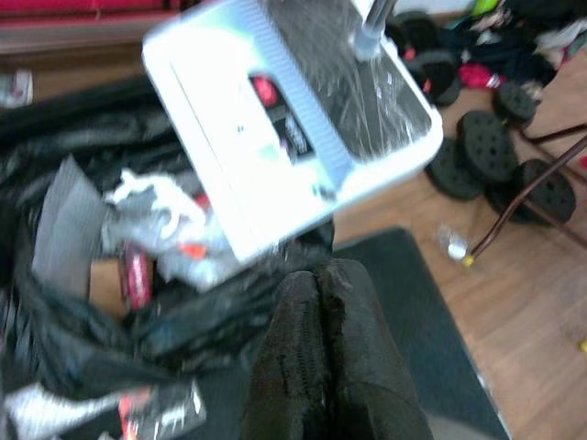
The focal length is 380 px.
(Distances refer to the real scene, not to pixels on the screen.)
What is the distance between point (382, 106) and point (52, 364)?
0.49m

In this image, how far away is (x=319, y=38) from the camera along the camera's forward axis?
0.39m

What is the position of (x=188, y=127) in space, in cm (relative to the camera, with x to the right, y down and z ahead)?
(-11.7, -9.9, 40.0)

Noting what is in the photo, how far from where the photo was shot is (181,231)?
596 mm

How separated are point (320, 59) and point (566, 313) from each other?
44.11 inches

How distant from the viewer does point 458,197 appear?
1084 mm

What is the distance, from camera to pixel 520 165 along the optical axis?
1.11 metres

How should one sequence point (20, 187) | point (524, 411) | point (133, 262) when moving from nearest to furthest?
point (20, 187), point (133, 262), point (524, 411)

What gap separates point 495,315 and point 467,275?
127 mm

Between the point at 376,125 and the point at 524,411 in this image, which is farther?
the point at 524,411

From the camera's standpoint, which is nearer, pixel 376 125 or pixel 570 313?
pixel 376 125

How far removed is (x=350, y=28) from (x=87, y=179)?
450 mm

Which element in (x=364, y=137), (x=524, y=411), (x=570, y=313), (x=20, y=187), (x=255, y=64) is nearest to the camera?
(x=364, y=137)

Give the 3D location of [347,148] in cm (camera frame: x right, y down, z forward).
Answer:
(4.7, -6.8, 35.9)

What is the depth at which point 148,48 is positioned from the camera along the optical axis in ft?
1.42

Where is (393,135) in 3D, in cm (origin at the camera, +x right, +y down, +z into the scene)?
(9.2, -8.2, 35.9)

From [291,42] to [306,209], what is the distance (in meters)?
0.17

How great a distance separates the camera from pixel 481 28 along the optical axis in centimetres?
133.3

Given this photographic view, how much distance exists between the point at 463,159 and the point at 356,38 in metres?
0.85

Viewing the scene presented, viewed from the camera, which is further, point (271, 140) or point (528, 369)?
point (528, 369)

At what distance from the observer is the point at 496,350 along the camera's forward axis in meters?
0.96

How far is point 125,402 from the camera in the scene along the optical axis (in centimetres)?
64.8

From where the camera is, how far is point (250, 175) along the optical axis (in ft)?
1.26
